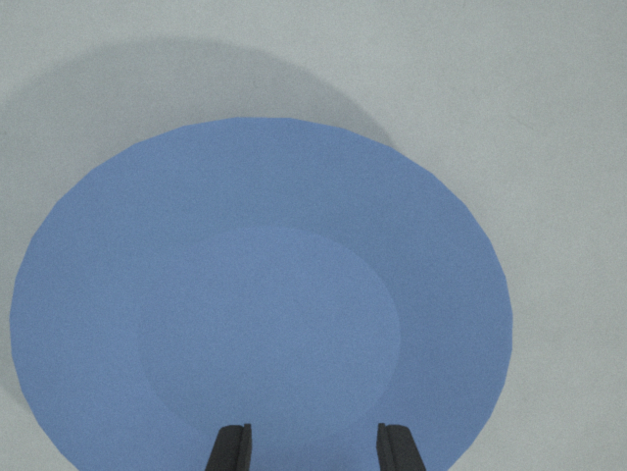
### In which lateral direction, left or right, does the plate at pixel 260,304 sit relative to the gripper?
left

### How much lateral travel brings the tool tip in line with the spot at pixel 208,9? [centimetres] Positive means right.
-4

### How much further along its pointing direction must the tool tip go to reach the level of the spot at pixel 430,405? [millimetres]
81

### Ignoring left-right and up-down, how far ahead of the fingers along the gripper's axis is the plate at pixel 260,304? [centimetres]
9

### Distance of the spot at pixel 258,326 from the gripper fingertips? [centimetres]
9

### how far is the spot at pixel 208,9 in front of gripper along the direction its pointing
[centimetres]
9

